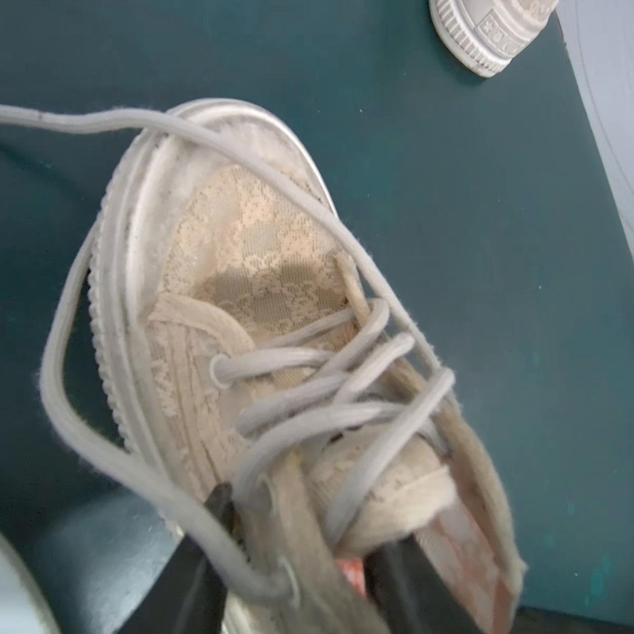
Relative to the end effector, the shoe at pixel <485, 29> falls on the right.
Looking through the camera, the shoe at pixel <485, 29> is about 23.4 centimeters away.
